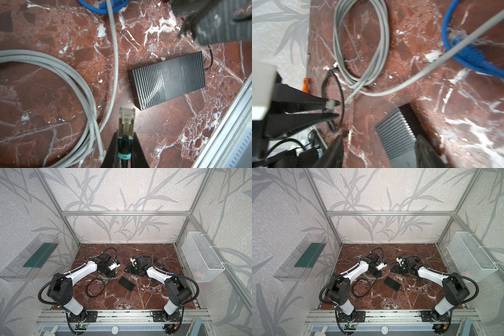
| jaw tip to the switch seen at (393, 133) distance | 0.098 m |
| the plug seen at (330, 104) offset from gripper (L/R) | 0.064 m to the left |
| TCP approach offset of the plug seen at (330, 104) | 0.073 m |
